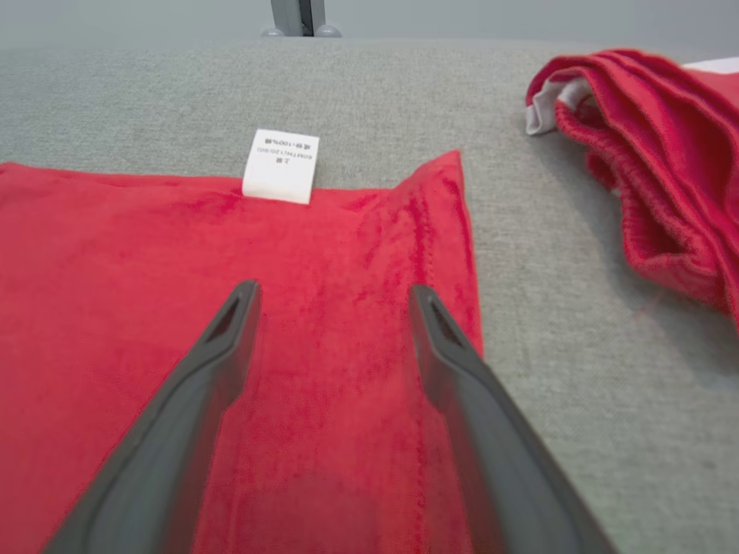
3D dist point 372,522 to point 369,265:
71 mm
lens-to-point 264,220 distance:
133 mm
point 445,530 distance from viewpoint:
87 mm
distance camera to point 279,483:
91 mm
